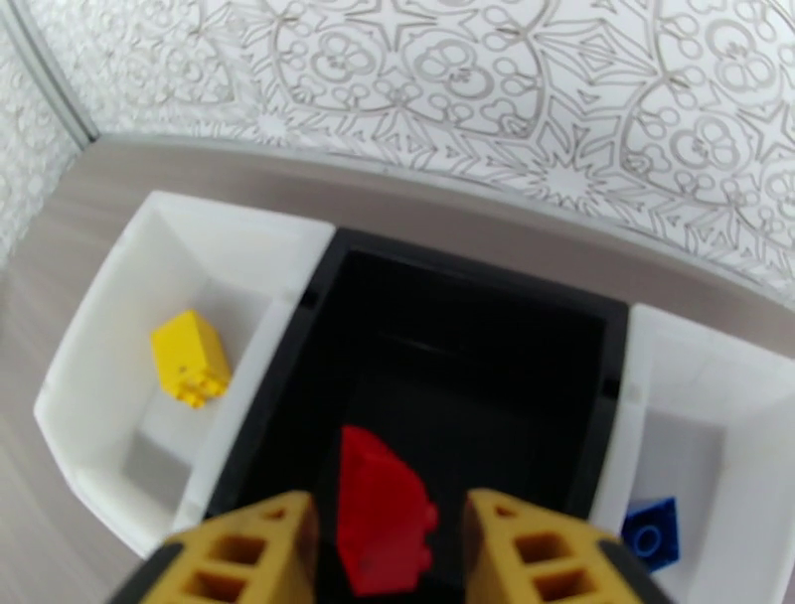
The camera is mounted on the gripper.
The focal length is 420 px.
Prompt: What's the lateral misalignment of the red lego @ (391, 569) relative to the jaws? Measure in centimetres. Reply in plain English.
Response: Just about 0.3 cm to the left.

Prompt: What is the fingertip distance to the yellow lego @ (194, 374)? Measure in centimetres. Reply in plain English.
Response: Approximately 14.6 cm.

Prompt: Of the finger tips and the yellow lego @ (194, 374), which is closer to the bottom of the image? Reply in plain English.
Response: The finger tips are nearer the bottom of the image than the yellow lego @ (194, 374).

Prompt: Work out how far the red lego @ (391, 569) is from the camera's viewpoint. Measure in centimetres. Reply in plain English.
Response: Estimated at 10.4 cm.

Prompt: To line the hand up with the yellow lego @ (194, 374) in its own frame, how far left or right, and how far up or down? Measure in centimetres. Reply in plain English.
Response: It's 10.4 cm to the left and 3.4 cm down.

